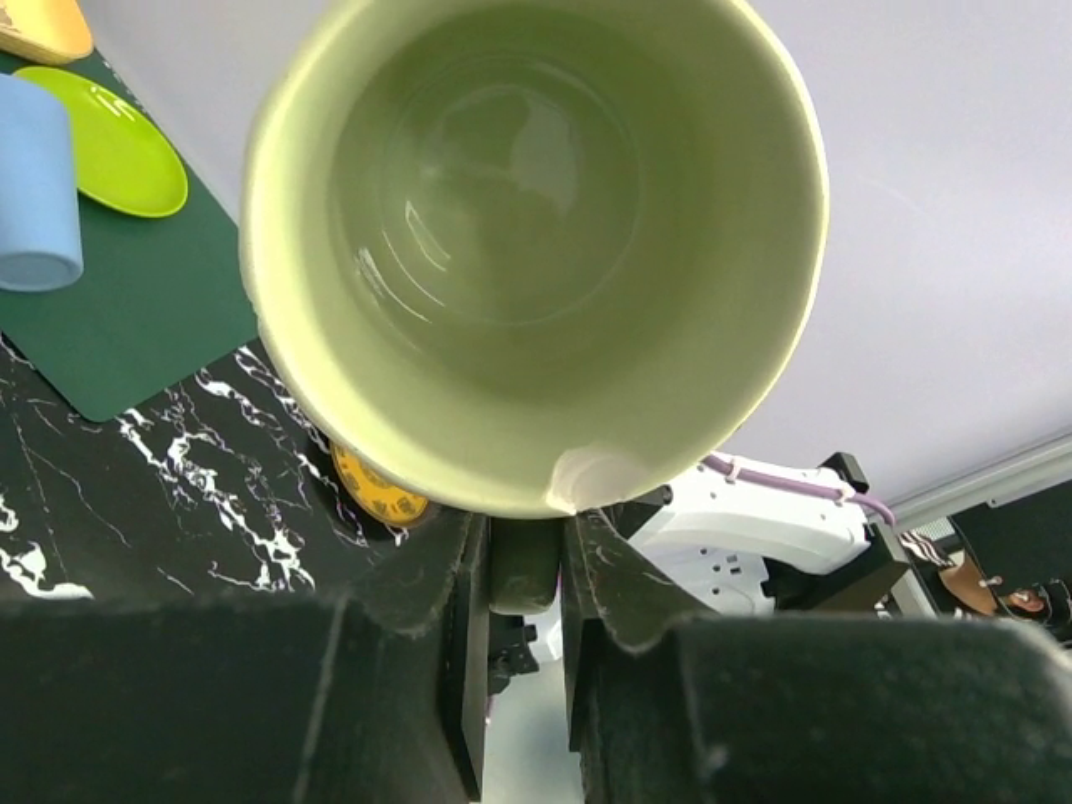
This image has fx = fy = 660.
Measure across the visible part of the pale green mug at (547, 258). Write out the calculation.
True size ~ 7.9 cm
Endpoints: (243, 258), (819, 258)
Size in the image = 819 - 243 = 576 px
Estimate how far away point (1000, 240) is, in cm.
63.9
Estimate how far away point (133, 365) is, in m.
0.514
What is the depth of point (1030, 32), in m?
0.564
